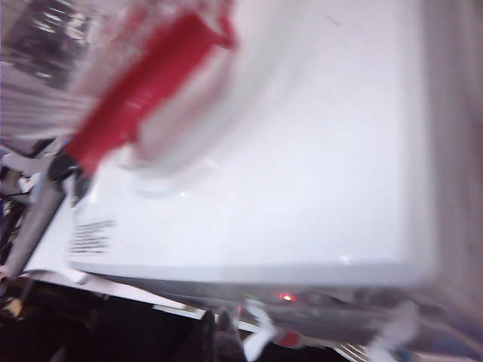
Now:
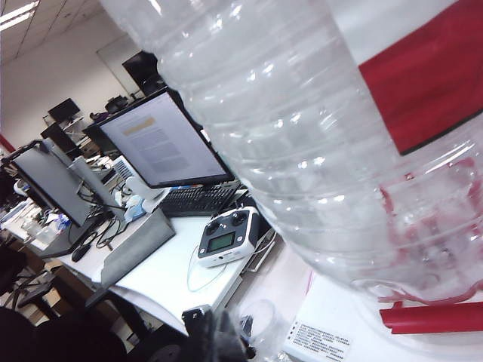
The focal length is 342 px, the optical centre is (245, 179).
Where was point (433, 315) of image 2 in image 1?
[110, 116]
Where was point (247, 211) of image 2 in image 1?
hidden
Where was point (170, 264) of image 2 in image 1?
[63, 227]
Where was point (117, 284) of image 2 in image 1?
[26, 270]
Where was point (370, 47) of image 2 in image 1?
out of view
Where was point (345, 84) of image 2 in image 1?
out of view
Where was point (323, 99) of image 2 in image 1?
out of view
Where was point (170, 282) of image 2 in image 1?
[63, 245]
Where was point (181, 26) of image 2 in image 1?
out of view
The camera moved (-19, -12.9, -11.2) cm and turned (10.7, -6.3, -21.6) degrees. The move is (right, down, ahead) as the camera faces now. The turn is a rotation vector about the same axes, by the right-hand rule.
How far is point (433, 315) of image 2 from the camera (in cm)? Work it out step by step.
Same point in image 1: (110, 116)
Lens distortion: small
Corrected for the turn = (110, 116) rotated by (-10.7, 6.3, 21.6) degrees = (173, 145)
Parallax in x = 173 - 433 = -260 px
Pixels from centre = 173 - 245 = -72 px
Depth = (focal length * move right - pixels from centre * move ahead) / parallax = (342 * (-19) - (-72) * (-11.2)) / (-260) = (-6498 - 806.4) / (-260) = -7304.4 / (-260) = 28.1 cm
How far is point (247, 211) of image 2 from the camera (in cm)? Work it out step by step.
Same point in image 1: hidden, so can't triangulate
Depth by eye: about 89.9 cm
